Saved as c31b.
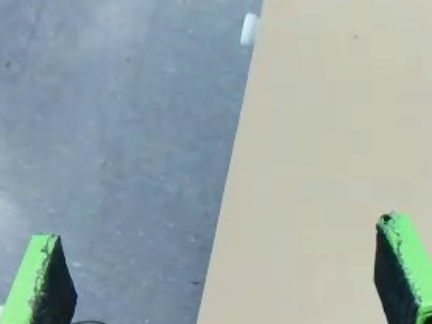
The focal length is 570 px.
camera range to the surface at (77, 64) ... 1.40 m
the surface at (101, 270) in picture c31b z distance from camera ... 1.32 m
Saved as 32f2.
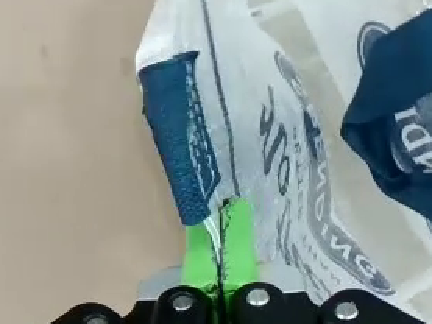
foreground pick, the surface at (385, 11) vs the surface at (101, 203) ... the surface at (385, 11)
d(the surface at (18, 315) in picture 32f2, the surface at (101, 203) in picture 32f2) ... 0.11 m
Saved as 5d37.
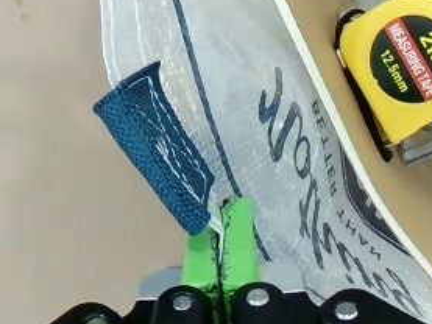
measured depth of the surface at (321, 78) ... 0.19 m
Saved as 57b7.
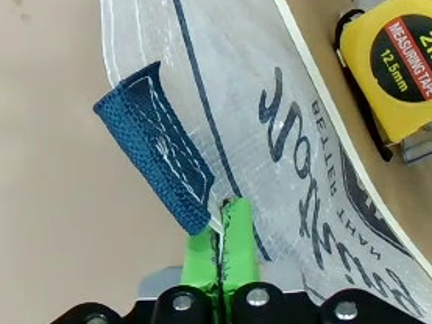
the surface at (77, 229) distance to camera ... 0.36 m
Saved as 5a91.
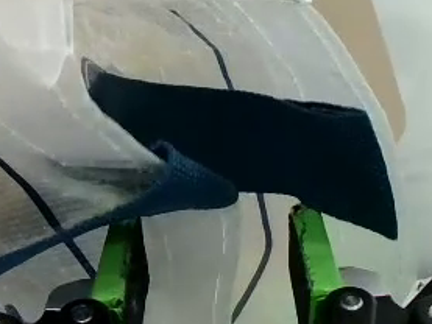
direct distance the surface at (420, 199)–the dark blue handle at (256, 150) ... 1.25 m
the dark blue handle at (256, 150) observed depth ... 0.15 m
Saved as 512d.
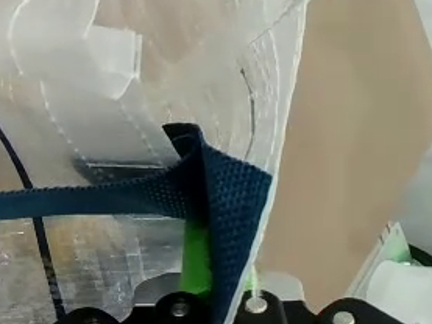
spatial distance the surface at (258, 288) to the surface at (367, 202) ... 0.50 m
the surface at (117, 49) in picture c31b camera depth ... 1.40 m
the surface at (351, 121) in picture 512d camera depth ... 0.57 m
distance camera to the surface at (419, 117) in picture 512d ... 0.70 m
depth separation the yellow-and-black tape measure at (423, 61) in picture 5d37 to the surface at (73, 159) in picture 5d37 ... 0.15 m
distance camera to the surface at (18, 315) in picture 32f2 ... 0.39 m
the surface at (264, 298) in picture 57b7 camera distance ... 0.11 m
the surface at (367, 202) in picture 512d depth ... 0.59 m
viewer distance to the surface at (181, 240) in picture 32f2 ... 0.40 m
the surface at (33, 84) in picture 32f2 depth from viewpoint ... 0.39 m
